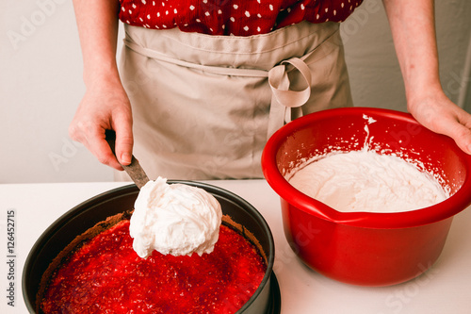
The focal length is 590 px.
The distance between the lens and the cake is 0.65 m.
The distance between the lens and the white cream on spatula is 0.61 m.
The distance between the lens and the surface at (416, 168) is 0.72 m.
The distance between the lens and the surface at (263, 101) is 0.83 m.
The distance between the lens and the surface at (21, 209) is 0.77 m.
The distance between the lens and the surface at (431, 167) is 0.71 m.
